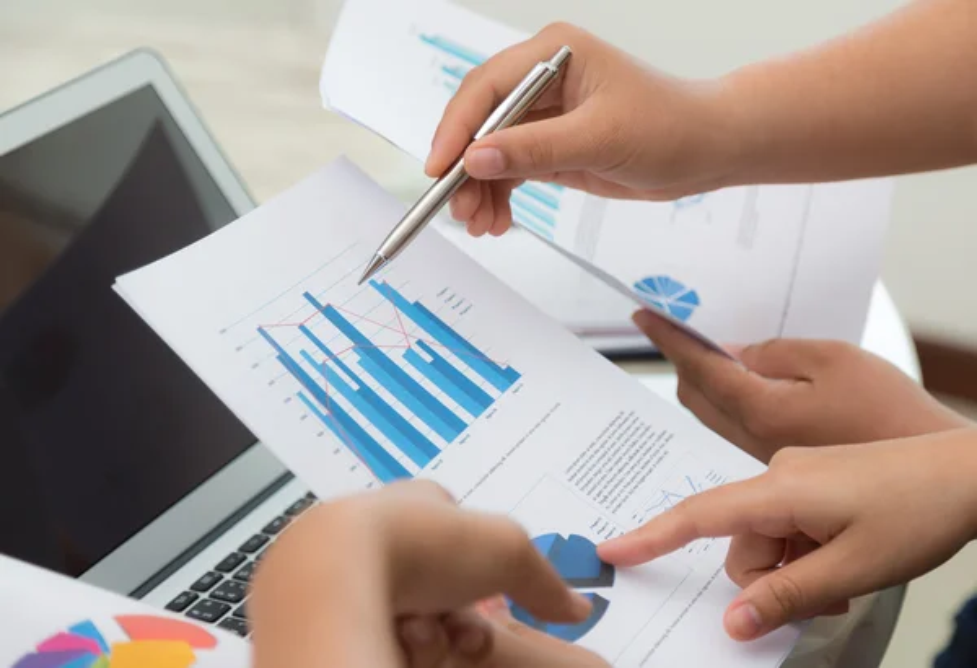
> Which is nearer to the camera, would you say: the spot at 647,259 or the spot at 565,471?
the spot at 565,471
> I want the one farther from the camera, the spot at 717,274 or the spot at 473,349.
the spot at 717,274
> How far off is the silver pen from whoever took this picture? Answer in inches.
23.4 inches
